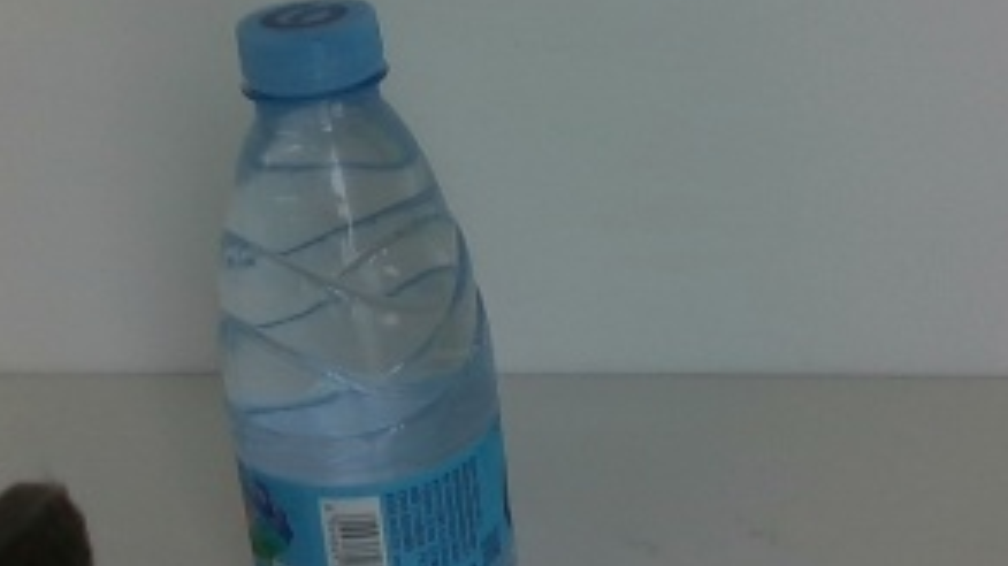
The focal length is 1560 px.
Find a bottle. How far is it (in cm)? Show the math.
Pixel: (367, 346)
Endpoints: (222, 358), (486, 321)
Size in pixels = √((486 − 222)² + (358 − 321)²) = 267 px
Physical size ≈ 6.5 cm
Distance = focal length × physical size ÷ size in pixels = 1560 × 6.5 ÷ 267 = 38.0 cm
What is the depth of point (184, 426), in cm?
52.6
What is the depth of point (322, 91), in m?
0.349
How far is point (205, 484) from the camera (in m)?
0.492
